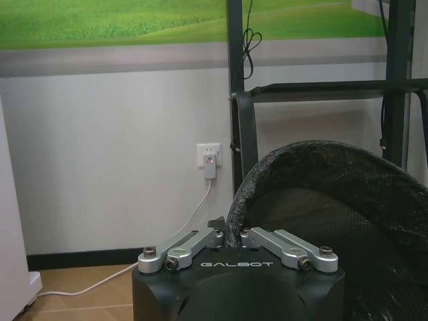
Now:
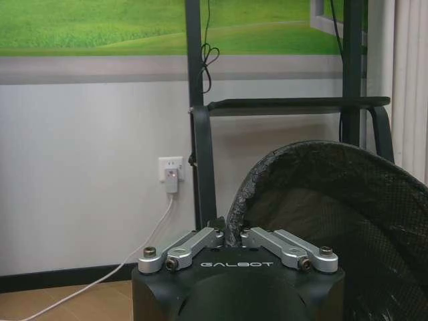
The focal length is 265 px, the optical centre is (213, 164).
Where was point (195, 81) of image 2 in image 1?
[237, 67]
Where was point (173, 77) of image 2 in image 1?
[214, 63]
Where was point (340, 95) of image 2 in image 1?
[384, 78]
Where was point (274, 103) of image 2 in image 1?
[320, 88]
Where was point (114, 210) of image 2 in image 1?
[154, 195]
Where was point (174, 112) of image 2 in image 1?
[213, 99]
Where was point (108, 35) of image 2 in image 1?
[148, 23]
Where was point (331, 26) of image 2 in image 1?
[375, 6]
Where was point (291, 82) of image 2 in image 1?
[331, 67]
